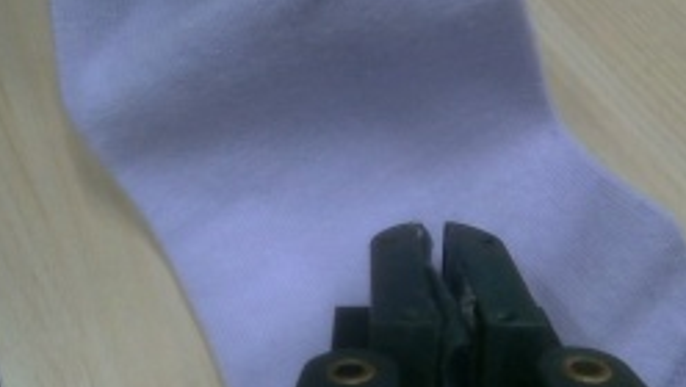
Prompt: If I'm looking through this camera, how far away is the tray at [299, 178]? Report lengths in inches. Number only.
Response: no tray in this image

Prompt: When you look at this picture and think about how far things are from the camera, which would you say is nearer, pixel [410, 98] or pixel [609, 363]?
Response: pixel [609, 363]

Prompt: Which one is more in the foreground, pixel [554, 349] or pixel [40, 17]?
Response: pixel [554, 349]

